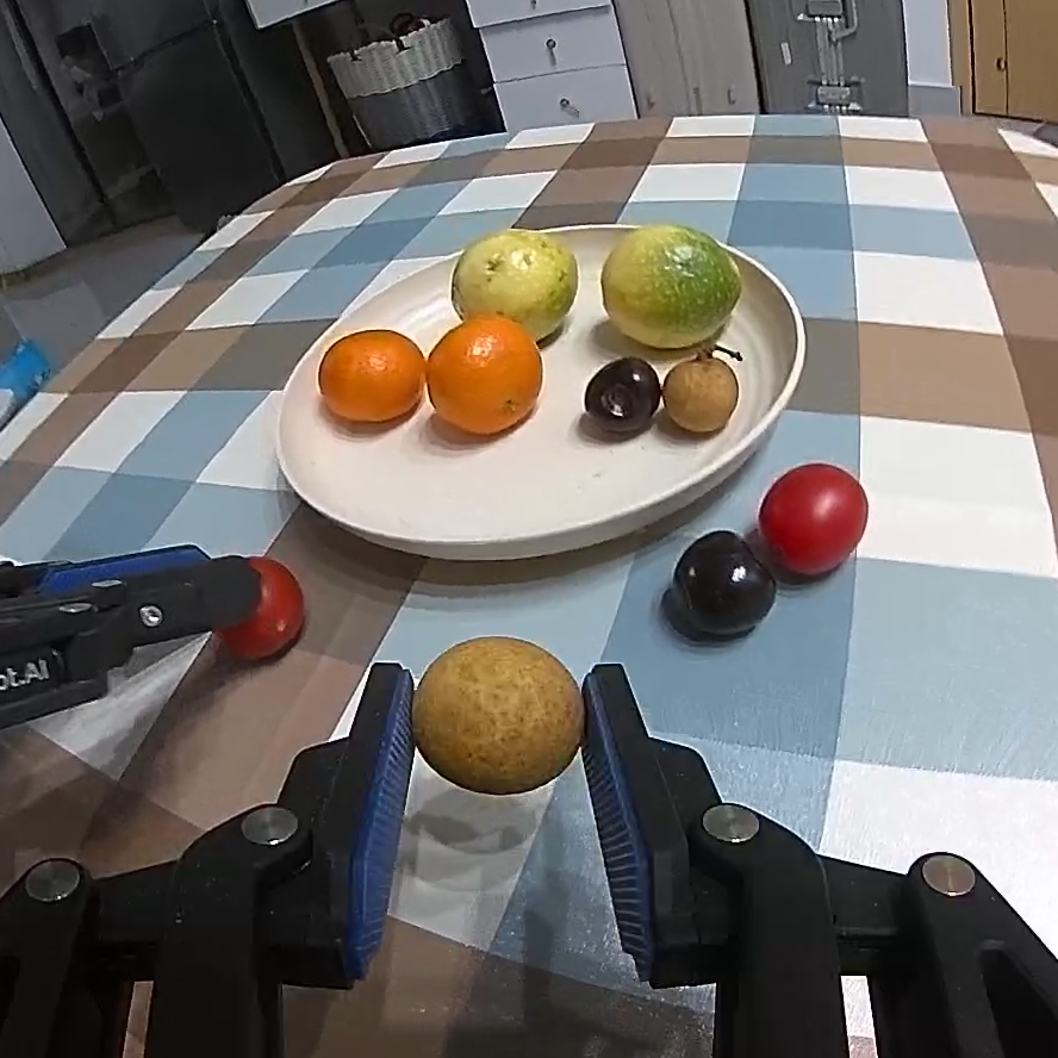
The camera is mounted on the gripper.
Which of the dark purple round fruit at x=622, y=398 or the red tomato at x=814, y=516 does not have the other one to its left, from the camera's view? The dark purple round fruit
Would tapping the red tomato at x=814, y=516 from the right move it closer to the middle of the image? Yes
